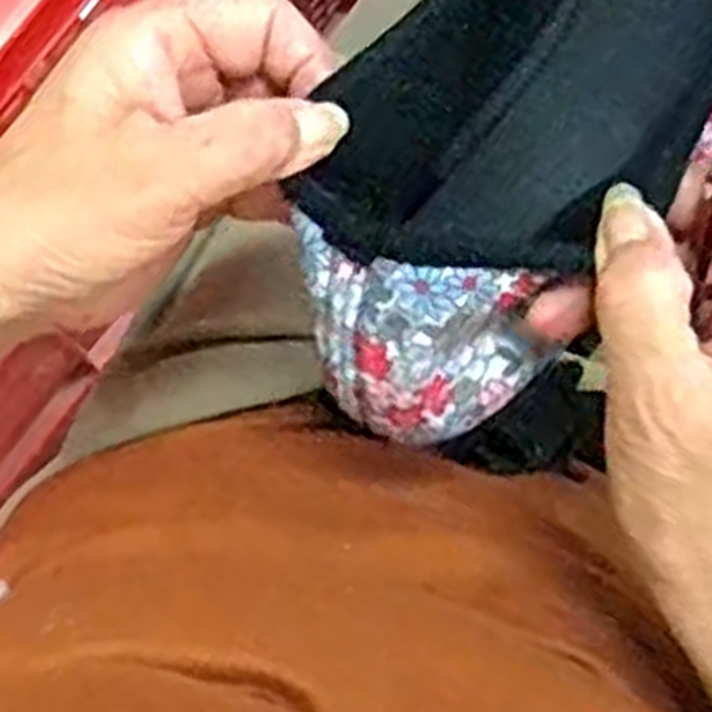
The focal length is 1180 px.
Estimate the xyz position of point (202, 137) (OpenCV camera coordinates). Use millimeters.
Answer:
(-37, -52, 281)

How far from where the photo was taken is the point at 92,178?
280 mm

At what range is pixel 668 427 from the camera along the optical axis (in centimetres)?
27.5

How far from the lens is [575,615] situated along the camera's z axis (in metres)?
0.353

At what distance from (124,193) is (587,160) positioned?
11.9 centimetres

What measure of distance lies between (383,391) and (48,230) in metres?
0.098

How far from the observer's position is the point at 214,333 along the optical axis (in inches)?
18.42

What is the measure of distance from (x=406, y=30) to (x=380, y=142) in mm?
30

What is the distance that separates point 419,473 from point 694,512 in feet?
0.465

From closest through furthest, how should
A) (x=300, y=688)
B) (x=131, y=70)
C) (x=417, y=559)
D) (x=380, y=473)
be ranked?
(x=300, y=688) → (x=131, y=70) → (x=417, y=559) → (x=380, y=473)

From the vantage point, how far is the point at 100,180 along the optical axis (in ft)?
0.917

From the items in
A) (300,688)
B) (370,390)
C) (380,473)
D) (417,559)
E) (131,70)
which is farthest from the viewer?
(380,473)

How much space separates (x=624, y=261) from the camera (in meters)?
0.279

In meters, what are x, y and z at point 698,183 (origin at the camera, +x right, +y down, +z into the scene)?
(0.084, -0.042, 0.287)

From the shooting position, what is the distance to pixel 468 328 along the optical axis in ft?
1.004

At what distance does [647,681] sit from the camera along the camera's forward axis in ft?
1.110

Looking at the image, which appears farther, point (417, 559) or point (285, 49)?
point (417, 559)

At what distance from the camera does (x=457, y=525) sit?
1.237 feet

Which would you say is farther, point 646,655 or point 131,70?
point 646,655

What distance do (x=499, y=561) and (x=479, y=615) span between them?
3.5cm

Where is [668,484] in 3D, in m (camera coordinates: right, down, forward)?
(0.073, 0.030, 0.279)

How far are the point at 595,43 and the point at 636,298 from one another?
74mm
